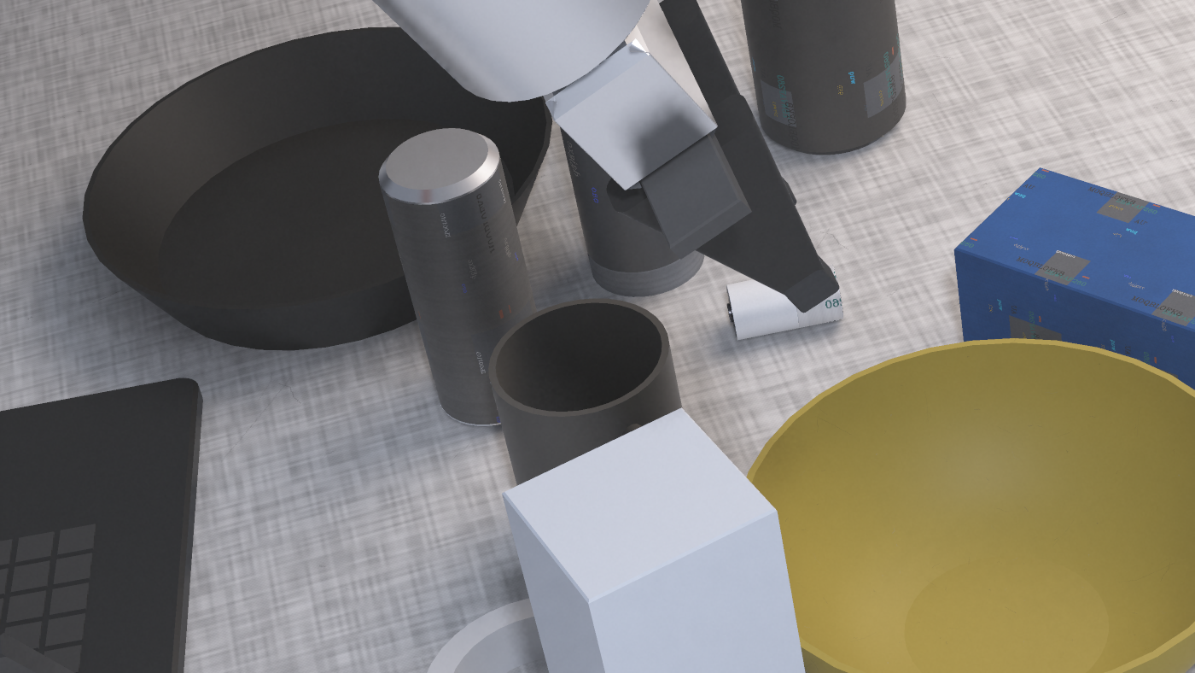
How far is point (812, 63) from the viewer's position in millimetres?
1236

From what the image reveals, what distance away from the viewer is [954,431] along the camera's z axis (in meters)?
1.048

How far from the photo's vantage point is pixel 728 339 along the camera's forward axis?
3.858 feet

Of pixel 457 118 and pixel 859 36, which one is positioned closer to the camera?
pixel 859 36

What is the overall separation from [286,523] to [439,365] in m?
0.097

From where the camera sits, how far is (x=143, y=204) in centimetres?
131.3

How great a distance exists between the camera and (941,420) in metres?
1.047

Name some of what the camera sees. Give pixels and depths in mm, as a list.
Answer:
- pan (288, 187): 1330 mm

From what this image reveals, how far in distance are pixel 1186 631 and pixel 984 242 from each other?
9.44 inches

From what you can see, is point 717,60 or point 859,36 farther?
point 859,36

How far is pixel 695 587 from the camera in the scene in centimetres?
79.0

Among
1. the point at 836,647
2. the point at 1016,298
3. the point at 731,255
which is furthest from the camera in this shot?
the point at 1016,298

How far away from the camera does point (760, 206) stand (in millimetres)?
609

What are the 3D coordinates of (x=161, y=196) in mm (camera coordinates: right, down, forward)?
(-227, -73, 1326)

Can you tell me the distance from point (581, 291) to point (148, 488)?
0.228 metres

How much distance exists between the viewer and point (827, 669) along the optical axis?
0.916 metres

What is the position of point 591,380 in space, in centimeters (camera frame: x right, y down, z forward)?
(-0.2, 1.9, 108.7)

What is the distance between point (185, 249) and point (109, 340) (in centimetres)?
7.0
